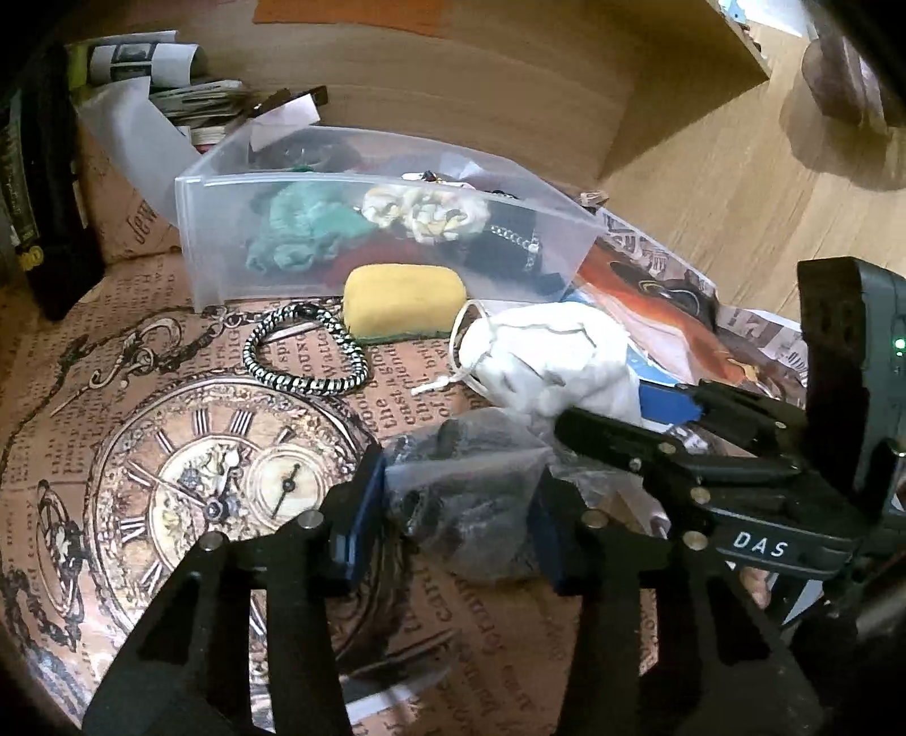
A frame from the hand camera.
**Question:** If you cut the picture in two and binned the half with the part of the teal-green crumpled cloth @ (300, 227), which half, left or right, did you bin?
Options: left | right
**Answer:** left

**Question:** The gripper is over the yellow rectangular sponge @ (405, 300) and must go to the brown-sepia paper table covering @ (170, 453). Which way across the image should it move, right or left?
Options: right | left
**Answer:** left

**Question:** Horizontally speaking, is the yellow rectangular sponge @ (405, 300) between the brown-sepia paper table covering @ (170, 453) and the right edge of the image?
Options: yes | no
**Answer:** yes

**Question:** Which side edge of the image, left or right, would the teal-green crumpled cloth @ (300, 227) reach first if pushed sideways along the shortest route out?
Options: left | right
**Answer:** left

